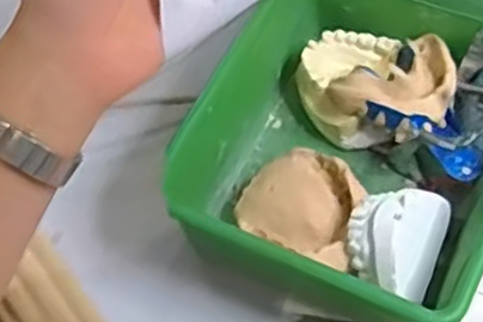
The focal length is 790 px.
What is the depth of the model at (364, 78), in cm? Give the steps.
Edge pixels: (296, 87), (457, 87)
Real size: about 9.4 cm
Size in the image = 457 - 296 = 161 px
Depth = focal length * real size / size in the image = 790 * 9.4 / 161 = 46.1 cm
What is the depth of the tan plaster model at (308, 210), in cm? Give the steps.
Edge pixels: (233, 207), (349, 256)
Real size: about 6.8 cm
Size in the image = sqrt((349 - 233)^2 + (256 - 207)^2) = 126 px
Depth = focal length * real size / size in the image = 790 * 6.8 / 126 = 42.6 cm
